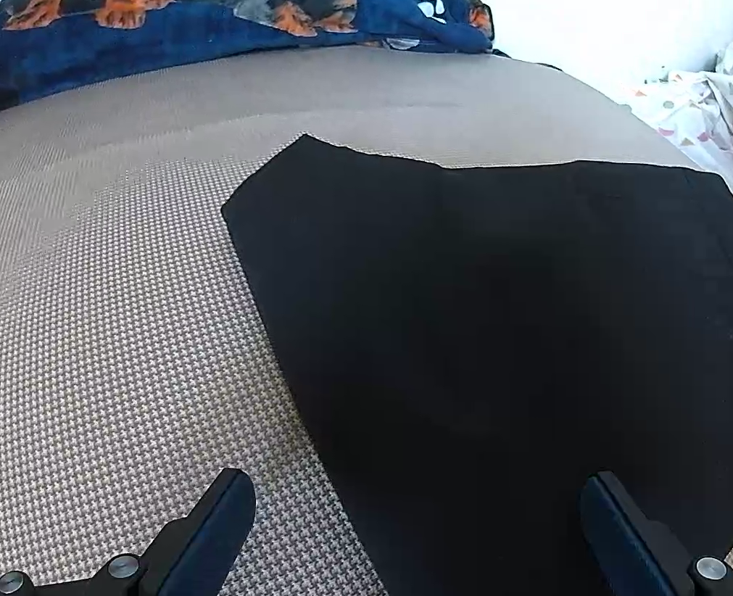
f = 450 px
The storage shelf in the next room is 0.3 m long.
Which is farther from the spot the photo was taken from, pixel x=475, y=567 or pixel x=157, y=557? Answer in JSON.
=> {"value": "pixel x=475, y=567"}
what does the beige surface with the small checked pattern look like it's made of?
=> It looks like woven fabric.
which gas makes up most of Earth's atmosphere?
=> nitrogen
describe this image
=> A flat black piece of cloth lies on a beige patterned fabric surface, with a blue printed cloth at the back and two gripper fingertips at the bottom edge.
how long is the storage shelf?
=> 0.3 m
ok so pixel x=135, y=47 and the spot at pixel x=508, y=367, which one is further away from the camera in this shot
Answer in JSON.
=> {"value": "pixel x=135, y=47"}
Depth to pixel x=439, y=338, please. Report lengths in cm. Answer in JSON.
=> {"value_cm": 15.6}
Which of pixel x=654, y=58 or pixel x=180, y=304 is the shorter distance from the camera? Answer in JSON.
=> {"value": "pixel x=180, y=304"}
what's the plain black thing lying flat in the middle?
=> a piece of black cloth
